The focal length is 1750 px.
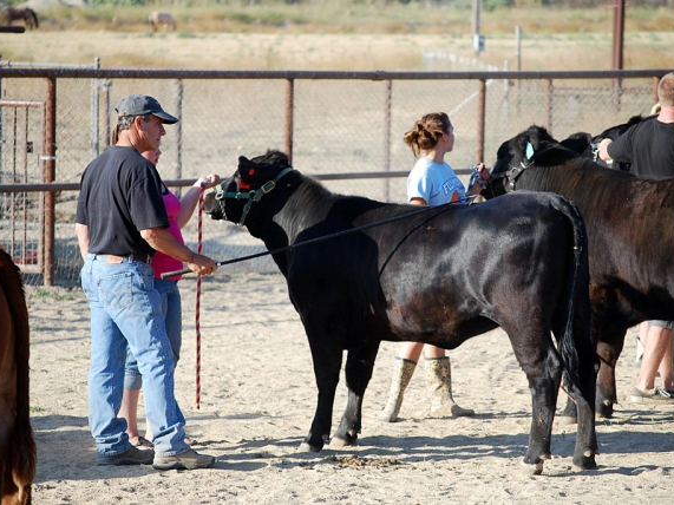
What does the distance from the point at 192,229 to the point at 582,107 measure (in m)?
20.5

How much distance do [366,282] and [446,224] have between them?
0.64 metres

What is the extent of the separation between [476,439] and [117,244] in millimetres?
2898

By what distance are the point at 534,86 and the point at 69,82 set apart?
11.6 m

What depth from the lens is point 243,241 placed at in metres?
22.5

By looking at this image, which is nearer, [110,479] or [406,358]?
[110,479]

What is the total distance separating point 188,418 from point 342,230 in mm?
1981

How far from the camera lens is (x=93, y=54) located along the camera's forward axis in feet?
212

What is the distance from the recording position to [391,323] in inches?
398

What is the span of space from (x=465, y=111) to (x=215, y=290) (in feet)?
85.9

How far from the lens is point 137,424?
11328 mm

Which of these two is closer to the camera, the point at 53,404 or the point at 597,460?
the point at 597,460

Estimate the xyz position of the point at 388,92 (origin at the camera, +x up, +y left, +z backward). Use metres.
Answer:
(1.92, -0.62, -20.95)

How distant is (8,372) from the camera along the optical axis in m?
7.44

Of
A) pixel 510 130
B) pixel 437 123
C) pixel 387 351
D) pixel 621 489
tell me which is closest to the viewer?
pixel 621 489

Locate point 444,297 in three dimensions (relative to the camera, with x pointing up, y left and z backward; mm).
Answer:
(-252, -595, -9676)

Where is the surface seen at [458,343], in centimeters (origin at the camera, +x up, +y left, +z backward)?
(-53, -70, -1011)

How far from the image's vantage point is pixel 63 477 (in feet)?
31.2

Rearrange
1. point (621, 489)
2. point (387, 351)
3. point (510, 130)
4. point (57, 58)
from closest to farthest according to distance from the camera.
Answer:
point (621, 489) → point (387, 351) → point (510, 130) → point (57, 58)

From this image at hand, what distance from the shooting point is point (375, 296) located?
33.2 feet

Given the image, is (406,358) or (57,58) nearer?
(406,358)

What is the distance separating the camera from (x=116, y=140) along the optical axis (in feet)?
32.0

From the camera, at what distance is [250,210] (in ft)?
36.0
